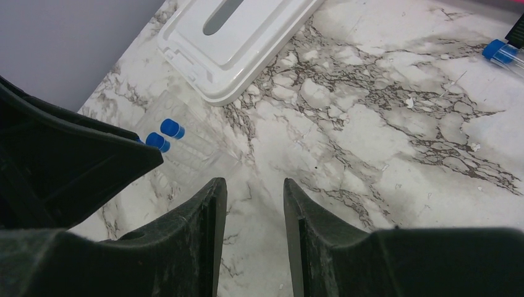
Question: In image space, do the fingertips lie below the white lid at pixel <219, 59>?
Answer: yes

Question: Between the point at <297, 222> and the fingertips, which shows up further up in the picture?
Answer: the fingertips

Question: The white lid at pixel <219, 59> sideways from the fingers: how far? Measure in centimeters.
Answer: left 4.7cm

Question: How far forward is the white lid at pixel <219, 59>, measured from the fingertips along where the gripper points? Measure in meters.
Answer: 0.208m

